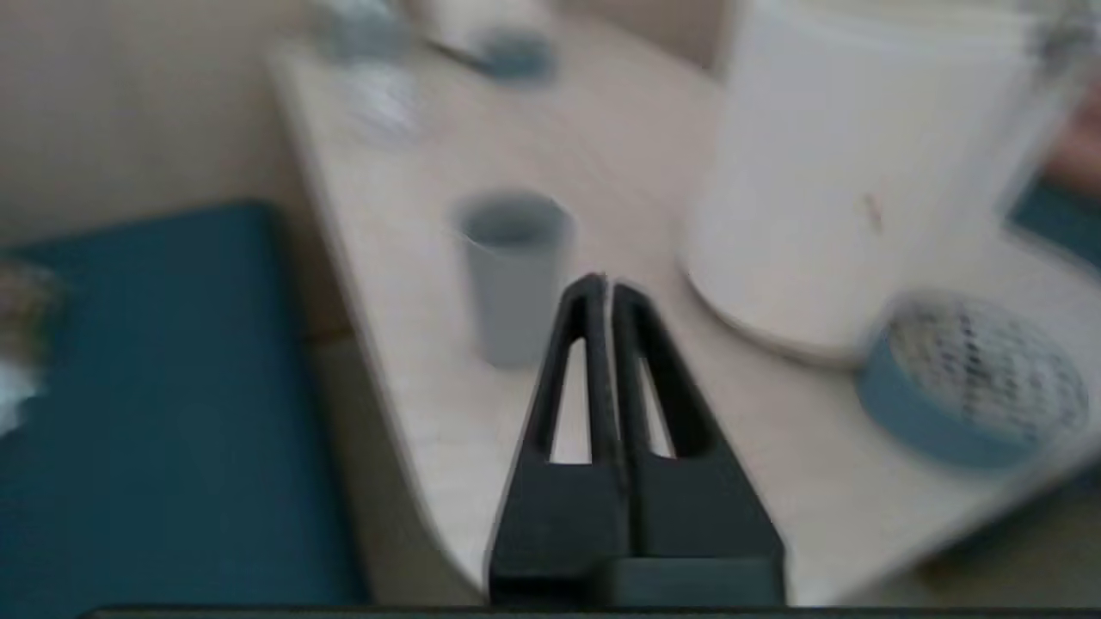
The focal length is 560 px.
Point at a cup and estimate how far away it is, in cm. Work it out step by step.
Position in the image: (513, 224)
Edge pixels: (468, 286), (562, 270)
Size in pixels = √((562 - 468)² + (286 - 270)²) = 95 px
Real size ≈ 6.4 cm
Depth = focal length × real size / size in pixels = 560 × 6.4 / 95 = 37.7 cm
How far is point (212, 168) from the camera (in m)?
1.185
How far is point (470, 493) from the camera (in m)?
0.344
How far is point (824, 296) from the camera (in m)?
0.391
